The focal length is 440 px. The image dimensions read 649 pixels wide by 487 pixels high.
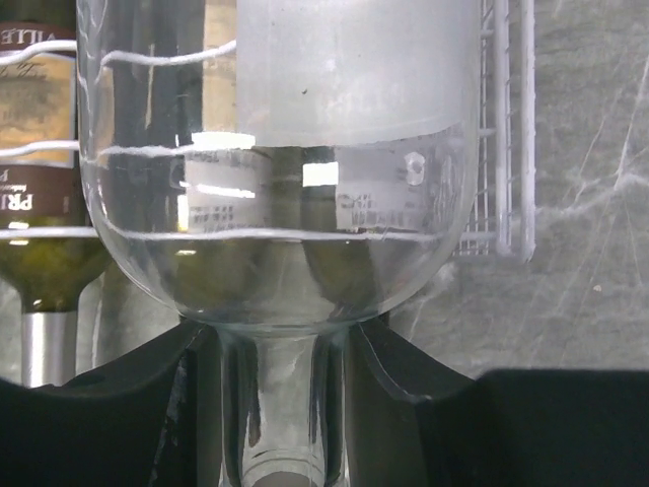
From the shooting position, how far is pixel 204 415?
3.77 inches

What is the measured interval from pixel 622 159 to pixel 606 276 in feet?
0.260

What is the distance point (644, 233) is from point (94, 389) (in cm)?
34.4

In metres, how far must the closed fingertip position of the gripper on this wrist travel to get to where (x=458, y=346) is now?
0.186

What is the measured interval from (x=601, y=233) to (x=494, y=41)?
14.9 cm

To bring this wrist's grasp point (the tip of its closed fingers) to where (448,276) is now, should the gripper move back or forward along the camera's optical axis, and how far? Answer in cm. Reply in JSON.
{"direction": "forward", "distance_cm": 14.8}

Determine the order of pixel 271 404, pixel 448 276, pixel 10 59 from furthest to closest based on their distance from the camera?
pixel 448 276 → pixel 10 59 → pixel 271 404

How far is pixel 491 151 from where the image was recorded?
0.301 meters

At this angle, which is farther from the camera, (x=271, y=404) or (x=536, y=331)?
(x=536, y=331)

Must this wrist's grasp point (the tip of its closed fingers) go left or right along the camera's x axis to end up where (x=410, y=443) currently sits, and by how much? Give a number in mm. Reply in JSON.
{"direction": "right", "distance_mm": 23}

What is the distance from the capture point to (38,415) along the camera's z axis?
0.042 m

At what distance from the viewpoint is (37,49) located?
218 mm

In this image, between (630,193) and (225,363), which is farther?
(630,193)

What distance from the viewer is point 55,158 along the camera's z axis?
0.221 m

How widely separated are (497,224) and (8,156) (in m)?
0.291

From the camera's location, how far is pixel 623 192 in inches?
11.89

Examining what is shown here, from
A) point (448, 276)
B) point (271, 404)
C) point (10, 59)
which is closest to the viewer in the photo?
point (271, 404)

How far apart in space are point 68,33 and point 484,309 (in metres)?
0.297

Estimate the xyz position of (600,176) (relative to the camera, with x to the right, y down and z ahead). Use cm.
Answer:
(18.5, -4.5, 30.2)

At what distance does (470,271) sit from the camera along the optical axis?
298mm

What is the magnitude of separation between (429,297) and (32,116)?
255 millimetres

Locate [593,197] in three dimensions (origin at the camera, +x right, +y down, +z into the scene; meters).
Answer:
(0.180, -0.031, 0.302)

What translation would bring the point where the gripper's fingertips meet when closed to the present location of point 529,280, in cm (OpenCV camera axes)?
(14.9, 0.7, 15.0)

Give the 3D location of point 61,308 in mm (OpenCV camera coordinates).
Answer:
(-150, 37, 241)

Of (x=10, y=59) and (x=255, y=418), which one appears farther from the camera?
(x=10, y=59)

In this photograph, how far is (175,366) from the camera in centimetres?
8.0

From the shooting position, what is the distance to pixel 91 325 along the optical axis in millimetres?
292
